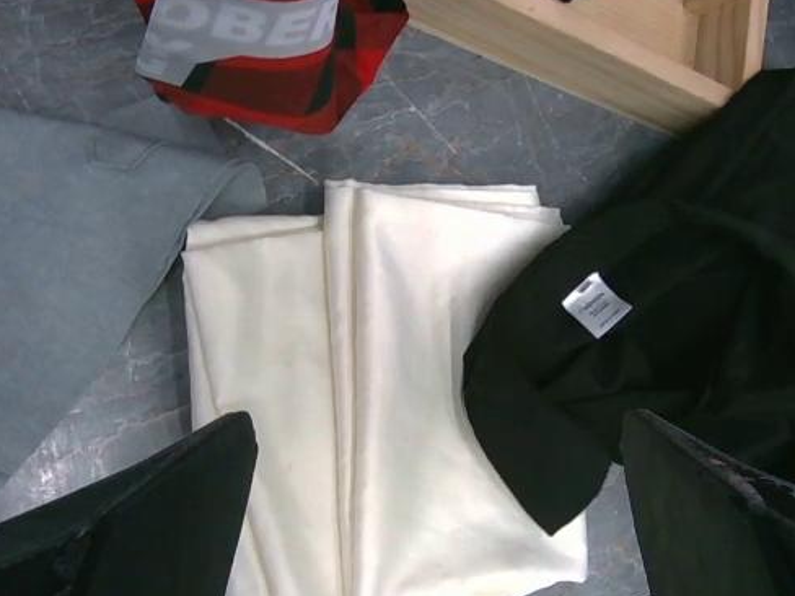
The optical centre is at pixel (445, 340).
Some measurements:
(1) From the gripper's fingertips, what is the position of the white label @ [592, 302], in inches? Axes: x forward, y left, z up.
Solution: (9.3, -3.6, 1.7)
